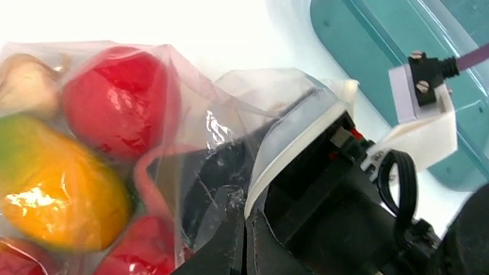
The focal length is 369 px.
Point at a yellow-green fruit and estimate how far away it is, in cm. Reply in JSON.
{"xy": [50, 180], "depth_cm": 21.5}
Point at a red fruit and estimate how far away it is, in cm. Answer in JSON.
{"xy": [116, 100], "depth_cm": 23.6}
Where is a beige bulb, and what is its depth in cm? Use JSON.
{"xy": [27, 86], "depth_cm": 24.7}
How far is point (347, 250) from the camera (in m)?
0.173
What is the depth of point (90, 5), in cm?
30.9
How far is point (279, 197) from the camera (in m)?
0.189
